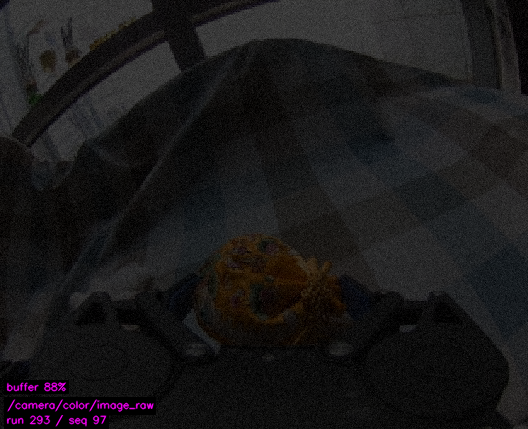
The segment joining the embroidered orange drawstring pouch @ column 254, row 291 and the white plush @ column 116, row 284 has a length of 0.189 m.
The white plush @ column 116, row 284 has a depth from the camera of 0.218 m.
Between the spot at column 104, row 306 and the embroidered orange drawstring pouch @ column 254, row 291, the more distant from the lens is the embroidered orange drawstring pouch @ column 254, row 291.
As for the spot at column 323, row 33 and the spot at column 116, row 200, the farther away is the spot at column 323, row 33.
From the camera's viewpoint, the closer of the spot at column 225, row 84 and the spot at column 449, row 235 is the spot at column 449, row 235.
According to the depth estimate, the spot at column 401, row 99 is 0.334 m from the camera.
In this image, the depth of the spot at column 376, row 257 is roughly 0.180 m.
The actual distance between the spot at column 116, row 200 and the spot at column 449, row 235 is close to 0.507 m.
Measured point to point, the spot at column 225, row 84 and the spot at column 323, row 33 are 0.481 m apart.
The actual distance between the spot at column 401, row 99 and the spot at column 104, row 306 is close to 0.449 m.
